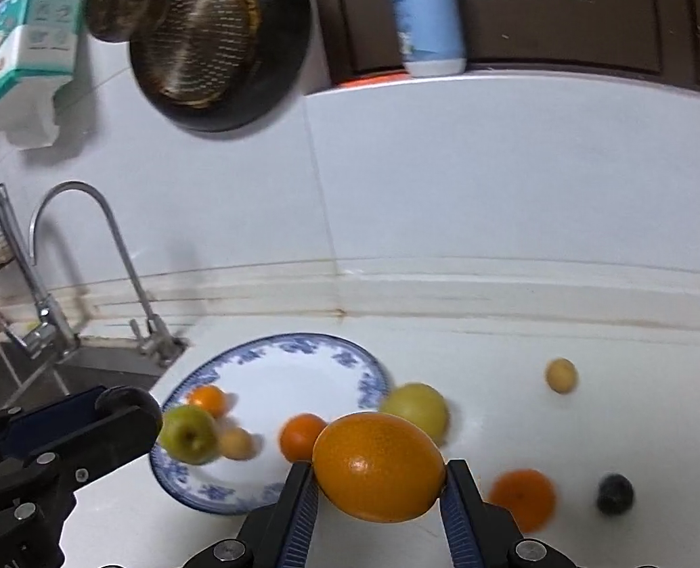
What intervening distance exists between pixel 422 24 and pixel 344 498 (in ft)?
1.248

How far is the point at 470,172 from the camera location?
0.374 meters

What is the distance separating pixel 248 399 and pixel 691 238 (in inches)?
18.31

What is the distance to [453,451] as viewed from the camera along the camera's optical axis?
0.905 feet

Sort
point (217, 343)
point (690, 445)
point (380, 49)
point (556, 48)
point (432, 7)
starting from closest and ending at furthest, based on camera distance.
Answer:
1. point (690, 445)
2. point (432, 7)
3. point (556, 48)
4. point (380, 49)
5. point (217, 343)

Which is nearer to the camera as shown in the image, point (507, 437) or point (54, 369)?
point (507, 437)

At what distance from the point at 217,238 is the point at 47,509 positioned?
448 millimetres

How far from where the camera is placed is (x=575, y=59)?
1.115 ft

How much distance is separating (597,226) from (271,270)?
1.201ft

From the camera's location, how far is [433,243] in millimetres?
421

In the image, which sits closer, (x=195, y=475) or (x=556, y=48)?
(x=195, y=475)

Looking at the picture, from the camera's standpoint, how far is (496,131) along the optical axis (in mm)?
347

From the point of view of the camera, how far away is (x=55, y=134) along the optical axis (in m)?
0.455

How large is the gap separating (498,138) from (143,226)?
1.508 feet

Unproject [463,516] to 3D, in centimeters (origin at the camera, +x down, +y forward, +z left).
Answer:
(5.3, 8.3, -2.6)

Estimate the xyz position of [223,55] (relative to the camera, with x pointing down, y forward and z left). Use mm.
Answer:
(-221, 342, 120)

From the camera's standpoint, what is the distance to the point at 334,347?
1.319 feet

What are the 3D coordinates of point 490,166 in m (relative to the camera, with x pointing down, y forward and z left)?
(-0.114, 0.365, -0.127)

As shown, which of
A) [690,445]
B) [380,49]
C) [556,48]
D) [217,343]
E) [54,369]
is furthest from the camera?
[54,369]

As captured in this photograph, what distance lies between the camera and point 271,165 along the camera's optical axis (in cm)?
43.4

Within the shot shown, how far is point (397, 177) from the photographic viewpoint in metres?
0.400

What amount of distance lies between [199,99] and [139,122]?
136mm

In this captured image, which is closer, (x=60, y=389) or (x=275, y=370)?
(x=275, y=370)
